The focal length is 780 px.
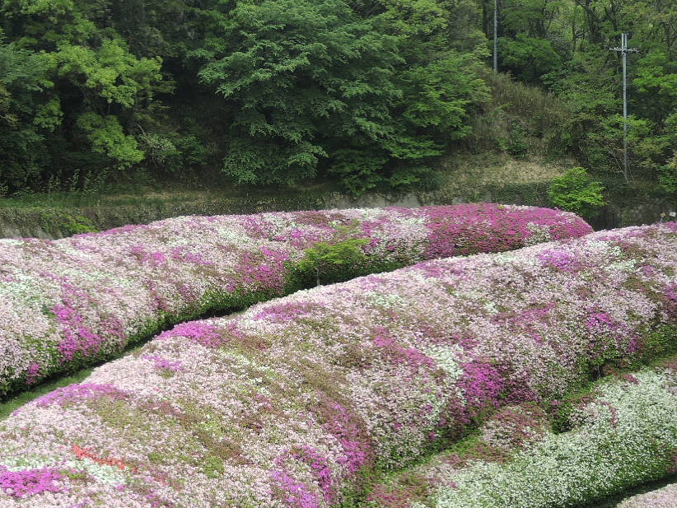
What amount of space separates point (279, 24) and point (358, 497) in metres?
39.5

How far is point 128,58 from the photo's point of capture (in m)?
46.5

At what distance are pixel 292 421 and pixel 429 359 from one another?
7472 mm

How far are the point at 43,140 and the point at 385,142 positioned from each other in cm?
2405

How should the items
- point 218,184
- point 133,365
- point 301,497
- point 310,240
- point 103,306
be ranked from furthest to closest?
point 218,184, point 310,240, point 103,306, point 133,365, point 301,497

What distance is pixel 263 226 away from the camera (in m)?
41.1

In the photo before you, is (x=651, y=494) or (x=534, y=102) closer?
(x=651, y=494)

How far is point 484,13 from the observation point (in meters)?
78.0

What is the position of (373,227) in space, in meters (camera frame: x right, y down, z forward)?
(1.78, -1.34, 43.26)

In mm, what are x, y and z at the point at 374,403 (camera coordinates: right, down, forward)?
(1024, 4424, 22925)

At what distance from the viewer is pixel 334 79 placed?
5575 centimetres

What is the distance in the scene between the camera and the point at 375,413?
22651 mm

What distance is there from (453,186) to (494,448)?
36.8 meters

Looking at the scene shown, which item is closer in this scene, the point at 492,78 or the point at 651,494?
the point at 651,494

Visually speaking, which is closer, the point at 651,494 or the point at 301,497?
the point at 301,497

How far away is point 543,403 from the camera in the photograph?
2762 cm

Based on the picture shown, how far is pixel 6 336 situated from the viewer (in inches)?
880

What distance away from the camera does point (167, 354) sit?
70.5 ft

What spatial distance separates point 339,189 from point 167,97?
13.9 meters

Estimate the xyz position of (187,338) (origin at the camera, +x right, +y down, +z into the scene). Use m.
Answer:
(-4.48, 2.51, 22.61)

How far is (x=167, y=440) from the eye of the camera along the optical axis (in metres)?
16.9

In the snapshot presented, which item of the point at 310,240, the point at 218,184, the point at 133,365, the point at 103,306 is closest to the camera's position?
the point at 133,365

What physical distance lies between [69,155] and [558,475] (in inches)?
1353
